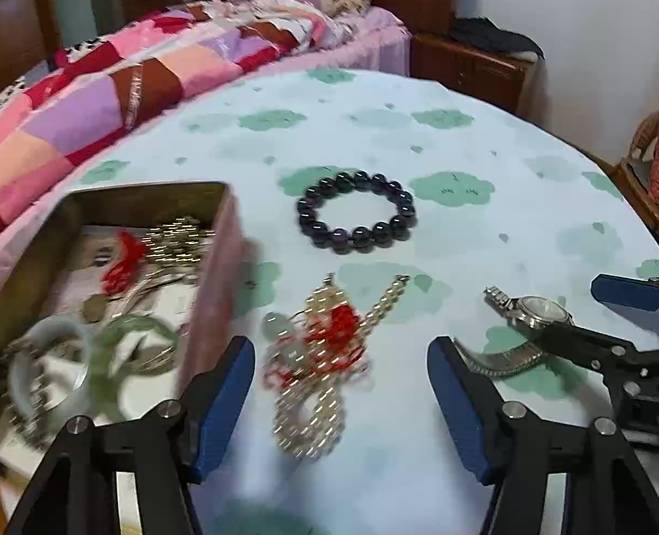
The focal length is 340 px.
Quick one: depth of the point at (593, 64)? Measure in inches.
Answer:
roughly 37.8 in
Work out which of the point at (432, 111) and the point at (380, 171) is closer to the camera.
Answer:
the point at (380, 171)
Work out how much farther the point at (324, 158) lies from the camera than the point at (305, 462) does. Measure in inches.
Answer:
roughly 5.8 in
Give the range difference of the point at (117, 27) relative to the point at (575, 231). Measure in inches.
Answer:
roughly 68.8 in
Now find how far the point at (593, 64) is from the point at (324, 158). Measure in inches.
Answer:
roughly 63.8 in
Give the 3D distance separating the point at (575, 231) and the point at (432, 111). Measure in inches.
Answer:
roughly 8.0 in
what is distance between the point at (380, 171) and the point at (117, 27)
Measure in inches.
Answer:
roughly 129.8 in
